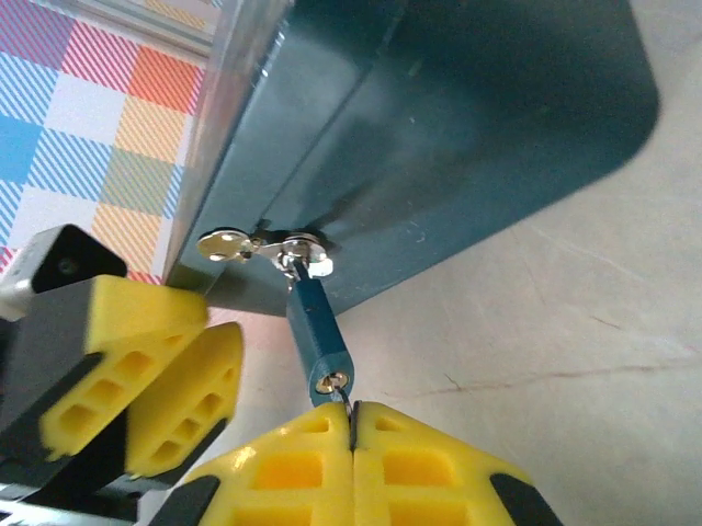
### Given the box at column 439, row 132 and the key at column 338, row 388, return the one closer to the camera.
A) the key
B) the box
B

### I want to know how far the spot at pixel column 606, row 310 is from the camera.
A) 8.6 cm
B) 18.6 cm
A

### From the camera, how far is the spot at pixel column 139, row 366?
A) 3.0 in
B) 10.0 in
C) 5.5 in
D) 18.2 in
C

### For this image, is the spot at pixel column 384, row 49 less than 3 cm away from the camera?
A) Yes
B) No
B

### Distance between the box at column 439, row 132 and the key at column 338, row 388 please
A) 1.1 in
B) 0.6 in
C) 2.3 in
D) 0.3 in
C

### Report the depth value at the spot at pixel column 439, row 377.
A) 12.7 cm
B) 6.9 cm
A

